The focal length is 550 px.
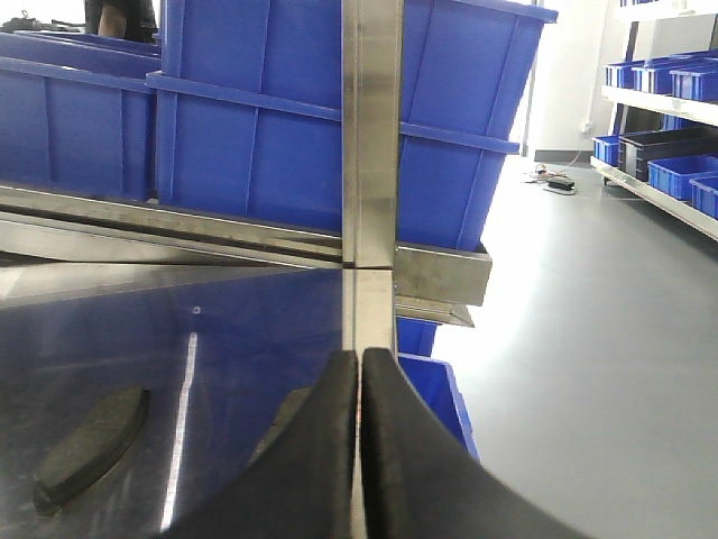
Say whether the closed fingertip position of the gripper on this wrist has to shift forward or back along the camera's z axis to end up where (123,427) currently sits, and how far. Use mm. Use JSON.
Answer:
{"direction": "forward", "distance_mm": 244}

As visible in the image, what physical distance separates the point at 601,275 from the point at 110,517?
3030mm

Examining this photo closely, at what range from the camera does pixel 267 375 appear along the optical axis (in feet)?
1.478

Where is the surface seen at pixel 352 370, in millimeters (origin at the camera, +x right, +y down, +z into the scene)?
(-2, 22, 105)

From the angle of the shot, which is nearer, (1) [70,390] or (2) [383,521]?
(2) [383,521]

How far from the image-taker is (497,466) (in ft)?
5.469

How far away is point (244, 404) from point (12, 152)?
0.584 metres

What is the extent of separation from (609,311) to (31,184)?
2.473m

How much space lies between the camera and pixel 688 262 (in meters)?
3.168

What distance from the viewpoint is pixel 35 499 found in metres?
0.321

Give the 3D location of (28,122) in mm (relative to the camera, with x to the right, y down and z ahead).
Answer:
(-445, -175, 750)

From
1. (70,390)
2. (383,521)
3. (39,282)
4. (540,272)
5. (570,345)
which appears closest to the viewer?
(383,521)

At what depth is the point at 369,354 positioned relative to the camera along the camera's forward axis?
0.374 feet

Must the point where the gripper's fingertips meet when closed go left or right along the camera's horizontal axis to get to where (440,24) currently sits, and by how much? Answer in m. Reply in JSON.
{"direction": "right", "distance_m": 0.094}

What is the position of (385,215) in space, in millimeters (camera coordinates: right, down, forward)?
(29, -45, 653)

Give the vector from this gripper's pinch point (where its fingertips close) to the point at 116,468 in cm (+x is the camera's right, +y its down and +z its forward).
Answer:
(-15.2, 10.3, 22.8)

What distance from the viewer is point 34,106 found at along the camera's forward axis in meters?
0.740

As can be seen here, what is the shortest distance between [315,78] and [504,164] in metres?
0.266

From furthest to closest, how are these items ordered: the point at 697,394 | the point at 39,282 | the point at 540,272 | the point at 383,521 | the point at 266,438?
the point at 540,272 → the point at 697,394 → the point at 39,282 → the point at 266,438 → the point at 383,521

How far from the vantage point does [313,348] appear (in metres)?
0.492

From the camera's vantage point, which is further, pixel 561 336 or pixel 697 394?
pixel 561 336

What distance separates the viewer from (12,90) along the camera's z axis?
73.3 centimetres

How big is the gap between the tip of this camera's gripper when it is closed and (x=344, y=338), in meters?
0.392

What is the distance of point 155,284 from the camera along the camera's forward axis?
2.022 feet

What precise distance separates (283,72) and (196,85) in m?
0.105

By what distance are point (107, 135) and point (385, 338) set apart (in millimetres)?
500

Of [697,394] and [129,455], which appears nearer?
[129,455]
